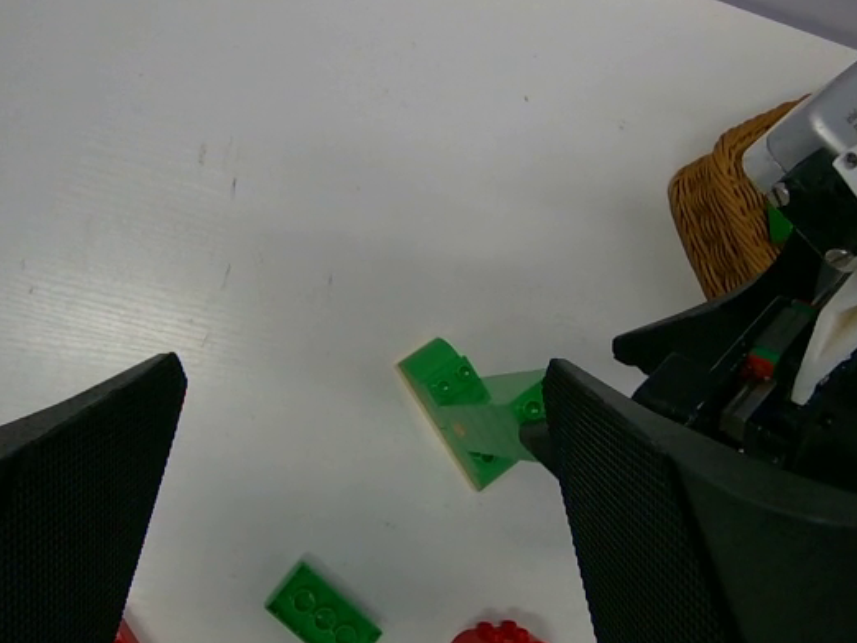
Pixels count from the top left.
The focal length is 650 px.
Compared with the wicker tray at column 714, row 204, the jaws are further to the left in the image.
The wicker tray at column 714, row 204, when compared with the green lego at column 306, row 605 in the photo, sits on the right.
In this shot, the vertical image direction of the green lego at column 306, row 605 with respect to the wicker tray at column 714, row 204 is down.
